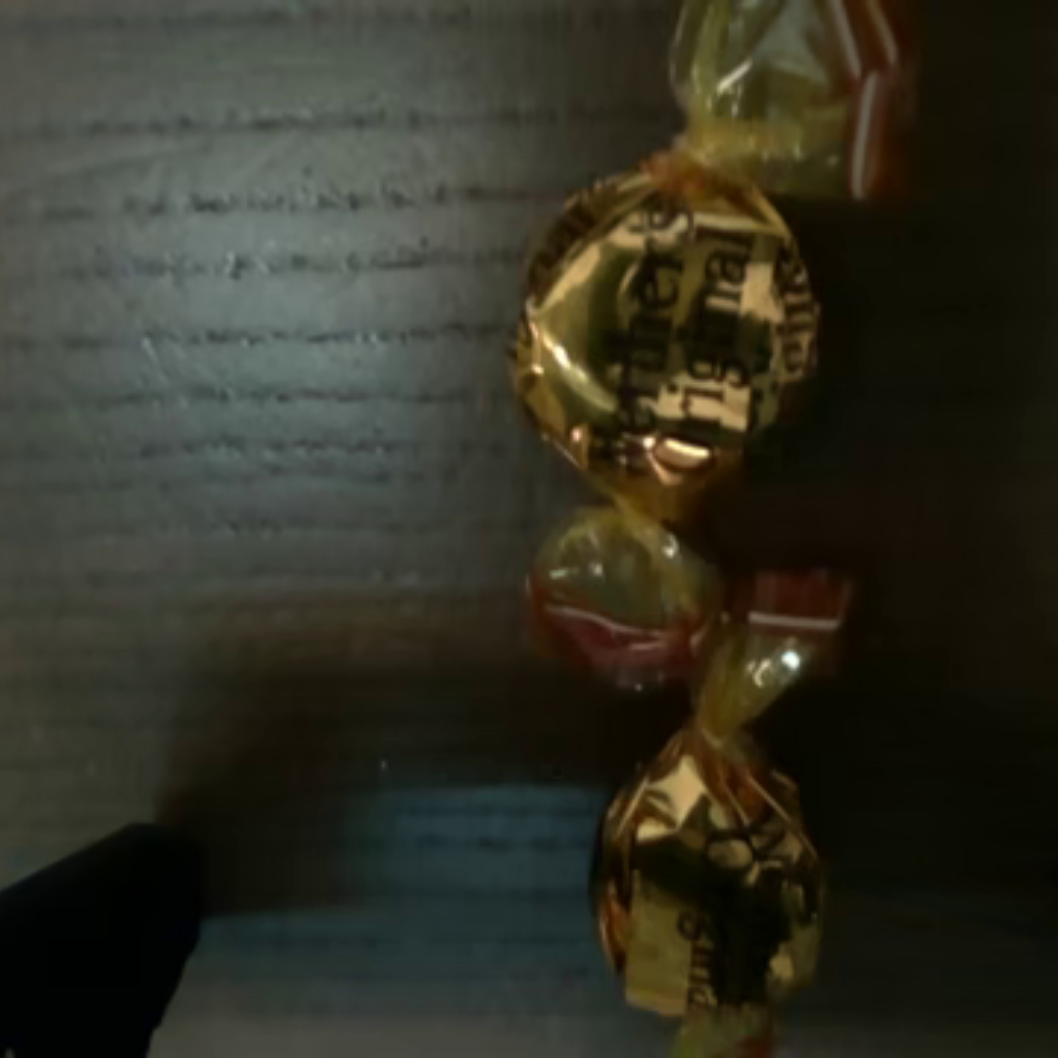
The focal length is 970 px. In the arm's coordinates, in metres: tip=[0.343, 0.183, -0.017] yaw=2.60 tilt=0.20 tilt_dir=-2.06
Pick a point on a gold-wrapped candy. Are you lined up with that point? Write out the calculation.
Gold-wrapped candy: at (706, 868)
Where the gripper would land: (656, 833)
Gap right in the picture ≈ 0.004 m
Gap up in the picture ≈ 0.008 m, after correcting for the viewing angle (in raw pixels, the point is below the landing spot)
Picture right, in the arm's axes = (cos(yaw), sin(yaw)) = (cos(2.60), sin(2.60)) = (-0.857, 0.516)
Picture up, in the arm's axes = (-sin(yaw), cos(yaw)) = (-0.516, -0.857)
Move = gap right × picture right + gap up × picture up = 0.004 × (-0.857, 0.516) + 0.008 × (-0.516, -0.857) = (-0.008, -0.005) m
Target = tip + move = (0.343, 0.183) + (-0.008, -0.005) = (0.335, 0.178) m
Length of the move = √((-0.008)² + (-0.005)²) = 0.009 m
Lined up (within 0.02 m)? 0.009 < 0.02, so yes
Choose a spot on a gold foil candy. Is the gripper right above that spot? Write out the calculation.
Gold foil candy: at (668, 318)
Where the gripper would land: (656, 833)
Gap right in the picture ≈ -0.001 m
Gap up in the picture ≈ 0.053 m
Picture right, in the arm's axes = (cos(yaw), sin(yaw)) = (cos(2.60), sin(2.60)) = (-0.857, 0.516)
Picture up, in the arm's axes = (-sin(yaw), cos(yaw)) = (-0.516, -0.857)
Move = gap right × picture right + gap up × picture up = -0.001 × (-0.857, 0.516) + 0.053 × (-0.516, -0.857) = (-0.026, -0.046) m
Target = tip + move = (0.343, 0.183) + (-0.026, -0.046) = (0.317, 0.137) m
Length of the move = √((-0.026)² + (-0.046)²) = 0.053 m
Lined up (within 0.02 m)? 0.053 ≥ 0.02, so no
